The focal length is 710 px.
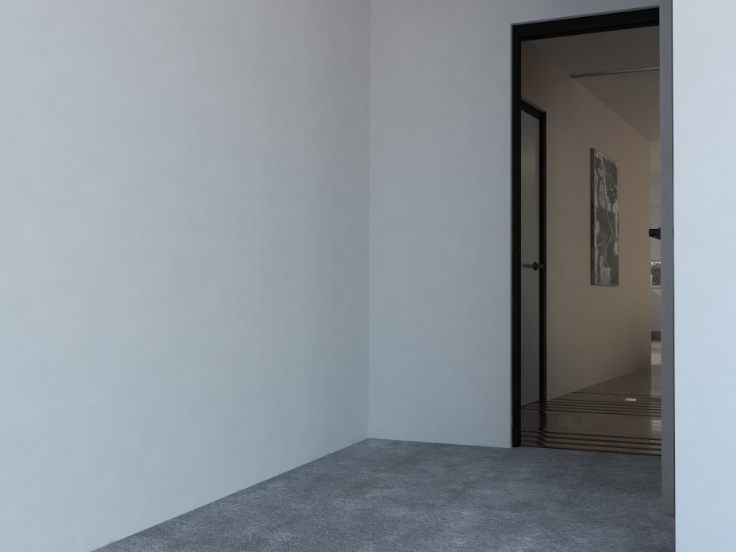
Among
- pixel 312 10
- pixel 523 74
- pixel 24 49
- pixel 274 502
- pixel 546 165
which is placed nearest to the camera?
pixel 24 49

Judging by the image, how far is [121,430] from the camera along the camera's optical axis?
7.43ft

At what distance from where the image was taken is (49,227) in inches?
80.8

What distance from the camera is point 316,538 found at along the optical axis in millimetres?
2194

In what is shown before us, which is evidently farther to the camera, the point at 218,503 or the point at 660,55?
the point at 218,503

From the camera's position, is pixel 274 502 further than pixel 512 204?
No

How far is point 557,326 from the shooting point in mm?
5195

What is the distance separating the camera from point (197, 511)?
8.30ft

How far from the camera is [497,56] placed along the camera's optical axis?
3.51 metres

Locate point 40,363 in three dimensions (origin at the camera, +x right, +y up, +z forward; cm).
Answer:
(-86, -23, 202)

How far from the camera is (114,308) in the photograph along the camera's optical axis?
2.25 meters

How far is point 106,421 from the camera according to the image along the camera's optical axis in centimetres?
222

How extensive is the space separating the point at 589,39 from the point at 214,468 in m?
3.71

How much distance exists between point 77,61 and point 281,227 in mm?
1092

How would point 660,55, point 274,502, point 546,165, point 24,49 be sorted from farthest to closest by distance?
point 546,165, point 274,502, point 660,55, point 24,49

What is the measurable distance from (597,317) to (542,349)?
1.24 meters

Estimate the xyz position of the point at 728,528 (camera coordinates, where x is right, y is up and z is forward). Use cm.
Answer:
(88, -62, 165)

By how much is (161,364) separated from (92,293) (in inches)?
14.3

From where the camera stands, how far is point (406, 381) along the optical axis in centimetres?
367

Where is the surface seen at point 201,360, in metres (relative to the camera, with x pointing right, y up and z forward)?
(-0.57, -0.29, 2.59)

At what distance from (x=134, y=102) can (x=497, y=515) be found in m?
1.76

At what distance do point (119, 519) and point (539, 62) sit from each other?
403cm

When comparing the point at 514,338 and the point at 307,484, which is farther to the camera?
the point at 514,338
